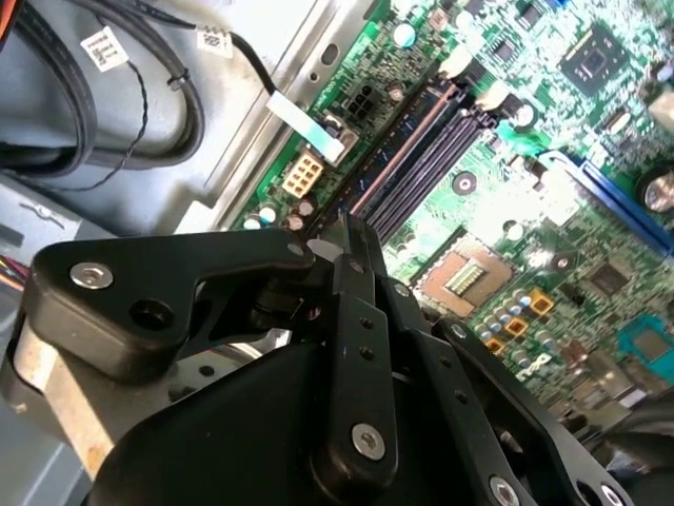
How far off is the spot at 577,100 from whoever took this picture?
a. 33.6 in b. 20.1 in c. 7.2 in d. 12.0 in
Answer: c.
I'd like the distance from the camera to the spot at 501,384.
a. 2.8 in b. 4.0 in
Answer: b.
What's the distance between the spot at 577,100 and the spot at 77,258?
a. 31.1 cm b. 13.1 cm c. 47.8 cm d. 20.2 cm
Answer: d.
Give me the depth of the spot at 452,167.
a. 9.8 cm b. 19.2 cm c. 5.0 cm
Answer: b.
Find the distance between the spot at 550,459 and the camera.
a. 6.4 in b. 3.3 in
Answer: b.
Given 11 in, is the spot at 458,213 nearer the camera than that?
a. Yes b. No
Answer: a.
